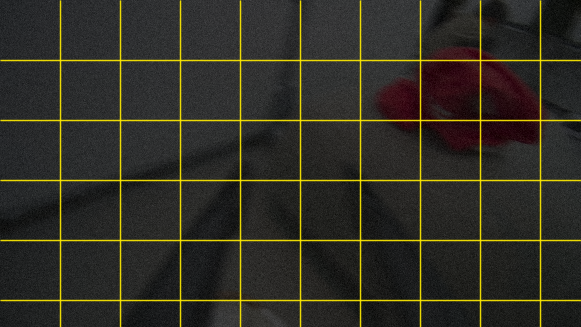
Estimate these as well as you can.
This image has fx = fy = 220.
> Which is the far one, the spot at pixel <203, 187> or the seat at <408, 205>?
spot at pixel <203, 187>
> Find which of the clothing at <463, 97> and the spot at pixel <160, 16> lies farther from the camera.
spot at pixel <160, 16>
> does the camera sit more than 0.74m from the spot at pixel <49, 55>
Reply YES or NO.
NO
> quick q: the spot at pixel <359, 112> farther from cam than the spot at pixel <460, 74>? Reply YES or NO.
YES
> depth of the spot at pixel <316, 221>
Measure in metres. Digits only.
0.437
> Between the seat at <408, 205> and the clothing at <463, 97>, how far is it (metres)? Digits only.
0.160
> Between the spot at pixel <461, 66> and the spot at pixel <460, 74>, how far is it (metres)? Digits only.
0.011
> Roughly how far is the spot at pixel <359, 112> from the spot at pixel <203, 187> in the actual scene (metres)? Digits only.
0.462
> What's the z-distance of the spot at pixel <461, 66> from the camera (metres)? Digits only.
0.283
